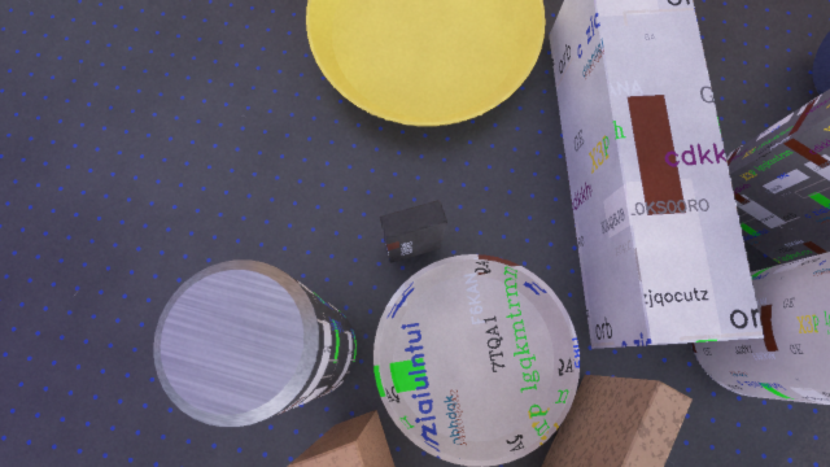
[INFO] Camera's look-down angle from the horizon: 77 deg
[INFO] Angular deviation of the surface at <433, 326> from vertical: 90 deg
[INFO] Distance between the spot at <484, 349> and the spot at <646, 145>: 5.3 in
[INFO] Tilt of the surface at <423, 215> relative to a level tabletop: 0 deg
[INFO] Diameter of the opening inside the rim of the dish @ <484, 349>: 4.1 in
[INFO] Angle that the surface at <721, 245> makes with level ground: 0 deg
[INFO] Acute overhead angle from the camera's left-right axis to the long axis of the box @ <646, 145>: 86 deg
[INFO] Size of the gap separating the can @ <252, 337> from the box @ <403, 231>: 1.6 in
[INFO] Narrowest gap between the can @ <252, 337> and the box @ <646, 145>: 5.2 in
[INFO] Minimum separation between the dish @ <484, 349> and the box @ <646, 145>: 0.5 in
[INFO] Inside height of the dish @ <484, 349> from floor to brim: 0.5 in
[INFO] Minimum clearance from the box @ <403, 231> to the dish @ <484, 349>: 0.4 in
